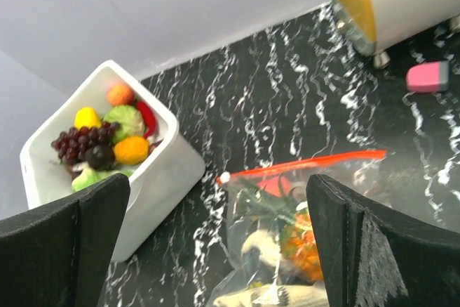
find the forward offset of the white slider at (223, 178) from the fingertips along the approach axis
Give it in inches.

about 7.4 inches

